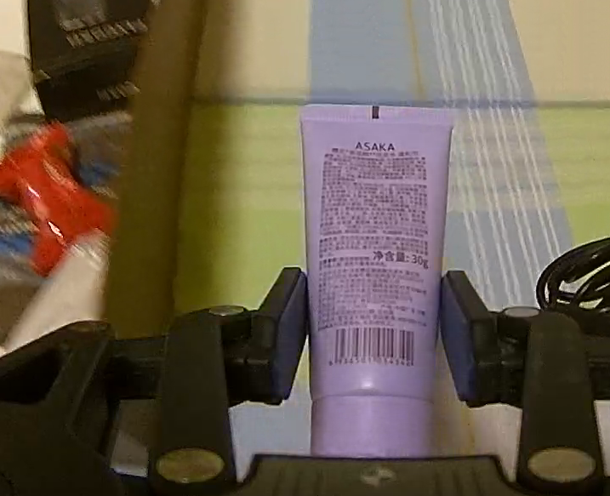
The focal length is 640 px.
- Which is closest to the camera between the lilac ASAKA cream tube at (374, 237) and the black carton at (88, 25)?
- The lilac ASAKA cream tube.
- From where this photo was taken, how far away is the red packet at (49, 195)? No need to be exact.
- 11 inches.
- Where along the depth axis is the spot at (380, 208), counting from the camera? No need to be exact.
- 6 inches.
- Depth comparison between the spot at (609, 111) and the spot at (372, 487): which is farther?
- The spot at (609, 111).
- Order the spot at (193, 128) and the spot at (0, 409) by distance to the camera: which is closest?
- The spot at (0, 409).
